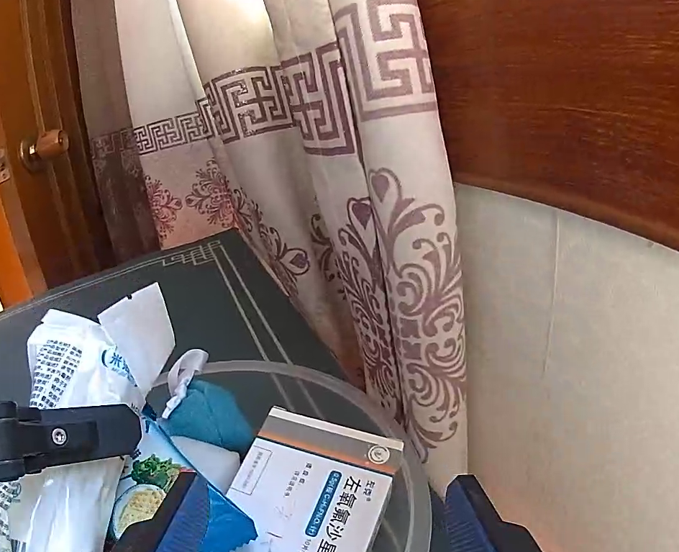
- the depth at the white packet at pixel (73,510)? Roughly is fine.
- 0.12 metres
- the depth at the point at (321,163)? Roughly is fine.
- 0.20 metres
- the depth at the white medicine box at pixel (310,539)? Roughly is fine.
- 0.14 metres
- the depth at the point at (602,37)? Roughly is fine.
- 0.10 metres
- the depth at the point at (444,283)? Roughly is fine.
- 0.18 metres
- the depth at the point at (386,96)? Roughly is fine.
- 0.16 metres
